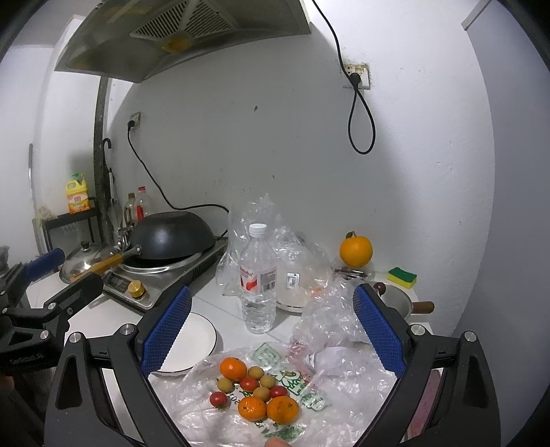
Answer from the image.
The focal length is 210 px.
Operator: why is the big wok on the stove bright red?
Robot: The wok on the stove is actually black, not red.
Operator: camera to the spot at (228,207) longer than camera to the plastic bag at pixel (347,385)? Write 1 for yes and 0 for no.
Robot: 1
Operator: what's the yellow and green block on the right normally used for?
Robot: Scrubbing dishes.
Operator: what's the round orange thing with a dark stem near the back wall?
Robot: It looks like a small pumpkin.
